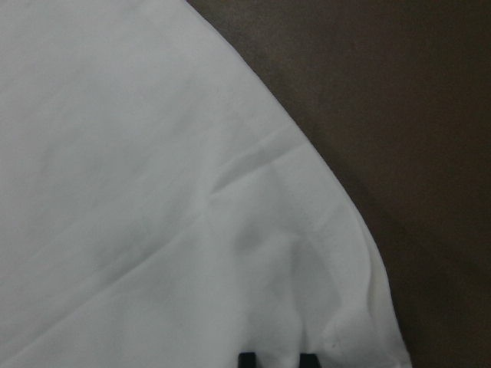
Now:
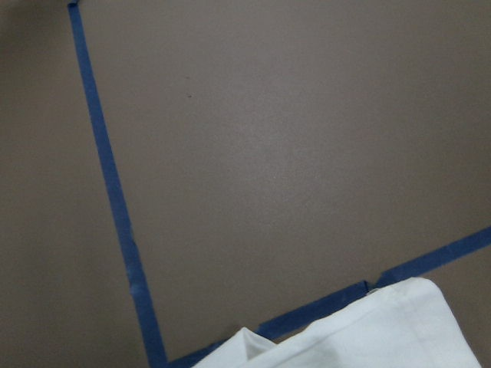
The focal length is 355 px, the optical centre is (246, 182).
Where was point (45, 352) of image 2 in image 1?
out of view
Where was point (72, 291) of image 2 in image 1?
out of view
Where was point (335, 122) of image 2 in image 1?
out of view
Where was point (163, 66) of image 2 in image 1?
out of view
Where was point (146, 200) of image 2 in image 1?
out of view
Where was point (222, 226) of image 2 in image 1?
out of view
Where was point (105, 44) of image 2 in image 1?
out of view
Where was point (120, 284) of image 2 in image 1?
out of view
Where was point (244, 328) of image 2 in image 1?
out of view
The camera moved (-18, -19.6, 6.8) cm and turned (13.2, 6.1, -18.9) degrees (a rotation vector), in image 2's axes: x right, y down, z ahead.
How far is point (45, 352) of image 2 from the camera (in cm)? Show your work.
In image 1: out of view, so can't triangulate
Estimated depth ≈ 19.3 cm
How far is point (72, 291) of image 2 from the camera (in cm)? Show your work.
In image 1: out of view, so can't triangulate
Estimated depth ≈ 21.0 cm
